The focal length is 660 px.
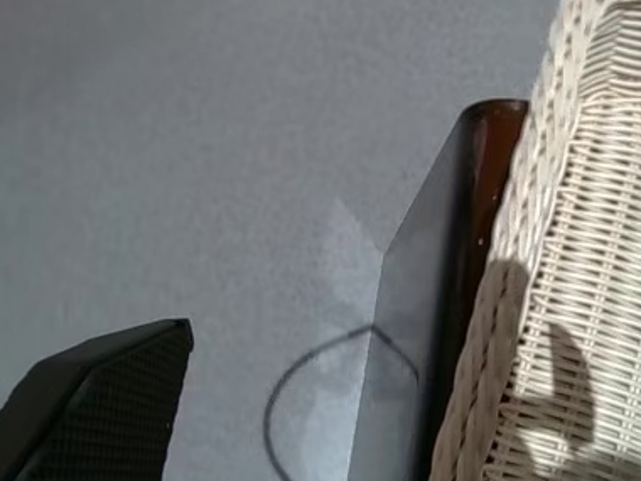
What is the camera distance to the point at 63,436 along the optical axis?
0.253 feet

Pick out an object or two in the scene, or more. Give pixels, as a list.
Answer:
- dark brown stand (427, 306)

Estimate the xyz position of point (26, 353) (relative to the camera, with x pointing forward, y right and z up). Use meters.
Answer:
(0.684, -0.289, -0.113)

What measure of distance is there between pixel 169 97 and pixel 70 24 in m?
0.151

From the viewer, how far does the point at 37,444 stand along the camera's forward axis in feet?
0.242

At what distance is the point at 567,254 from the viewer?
279mm

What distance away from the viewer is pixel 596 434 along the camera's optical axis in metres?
0.266

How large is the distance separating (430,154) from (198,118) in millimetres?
246

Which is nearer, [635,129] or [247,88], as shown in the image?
[635,129]

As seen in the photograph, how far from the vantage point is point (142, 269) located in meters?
0.686

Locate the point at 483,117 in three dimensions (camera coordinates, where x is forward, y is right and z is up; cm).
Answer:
(33.0, 8.2, 6.2)

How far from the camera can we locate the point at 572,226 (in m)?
0.282

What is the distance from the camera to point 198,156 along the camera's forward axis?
706 mm

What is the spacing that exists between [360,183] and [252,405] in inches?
9.48

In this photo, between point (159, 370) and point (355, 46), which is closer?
point (159, 370)

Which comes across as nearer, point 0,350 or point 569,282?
point 569,282

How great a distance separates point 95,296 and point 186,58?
26.7 cm

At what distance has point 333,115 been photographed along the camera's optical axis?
0.689 metres
